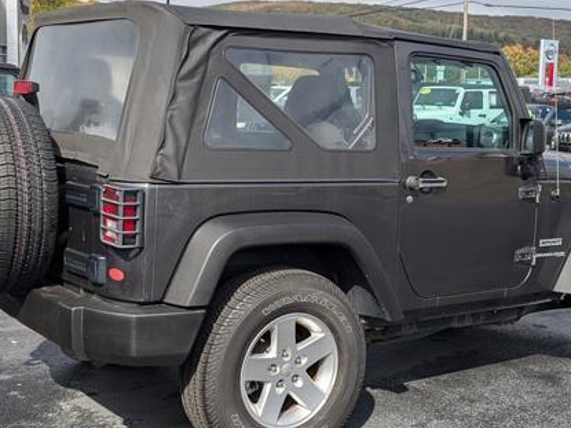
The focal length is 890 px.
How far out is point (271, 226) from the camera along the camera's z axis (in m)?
3.71

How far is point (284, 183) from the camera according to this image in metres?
3.83

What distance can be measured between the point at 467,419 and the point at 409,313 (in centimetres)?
64

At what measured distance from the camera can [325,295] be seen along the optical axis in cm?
388

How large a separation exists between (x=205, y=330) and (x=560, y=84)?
233 feet

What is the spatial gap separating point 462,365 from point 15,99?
121 inches

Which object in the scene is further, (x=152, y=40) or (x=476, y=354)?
(x=476, y=354)

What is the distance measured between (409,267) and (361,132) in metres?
0.70

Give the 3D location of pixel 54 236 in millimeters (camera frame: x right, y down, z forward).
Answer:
(-971, 93, 3786)

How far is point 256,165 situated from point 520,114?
1.73 meters

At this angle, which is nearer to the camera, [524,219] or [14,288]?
[14,288]

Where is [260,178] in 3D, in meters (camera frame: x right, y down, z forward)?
(-0.10, -0.15, 3.77)

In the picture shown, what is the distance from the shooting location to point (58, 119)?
14.1ft

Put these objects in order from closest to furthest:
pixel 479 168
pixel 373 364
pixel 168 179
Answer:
pixel 168 179
pixel 479 168
pixel 373 364

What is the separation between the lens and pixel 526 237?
15.5 feet

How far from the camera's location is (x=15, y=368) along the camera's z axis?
17.1ft

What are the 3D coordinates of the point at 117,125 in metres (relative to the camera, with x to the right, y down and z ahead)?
(-0.71, -0.37, 3.81)

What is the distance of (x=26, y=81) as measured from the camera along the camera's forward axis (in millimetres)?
4496

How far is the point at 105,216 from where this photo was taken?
3599mm

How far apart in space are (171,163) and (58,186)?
593 millimetres

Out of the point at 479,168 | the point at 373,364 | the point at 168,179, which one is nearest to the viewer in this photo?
the point at 168,179

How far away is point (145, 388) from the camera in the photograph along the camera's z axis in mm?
4878

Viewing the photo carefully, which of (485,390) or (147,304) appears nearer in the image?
(147,304)
